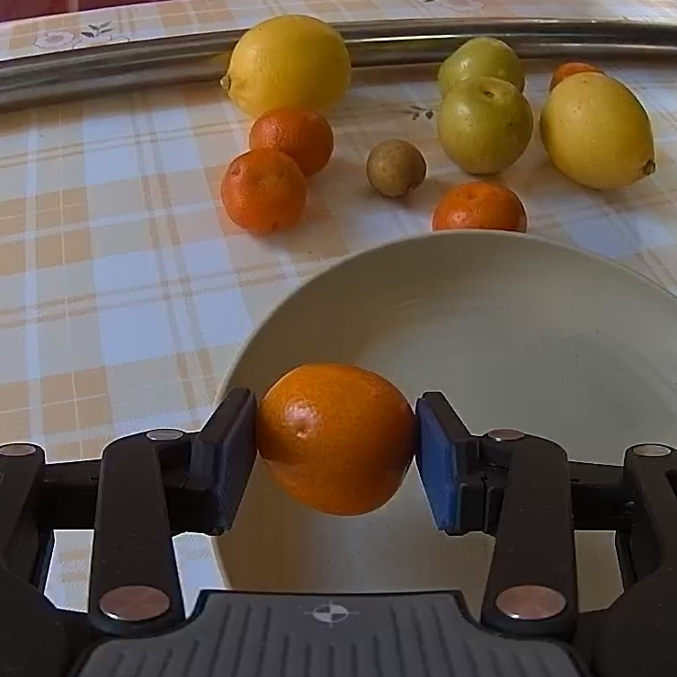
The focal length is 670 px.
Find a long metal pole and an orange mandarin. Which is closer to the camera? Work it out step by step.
Long metal pole: pixel (75, 87), depth ≈ 33.9 cm
Orange mandarin: pixel (325, 419), depth ≈ 13.5 cm
Depths: 13.5 < 33.9
Closer to the camera: orange mandarin
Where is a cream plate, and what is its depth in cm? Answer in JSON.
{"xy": [532, 321], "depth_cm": 25.5}
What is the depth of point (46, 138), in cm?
32.3
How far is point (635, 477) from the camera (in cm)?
8.6
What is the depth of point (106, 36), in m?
0.409
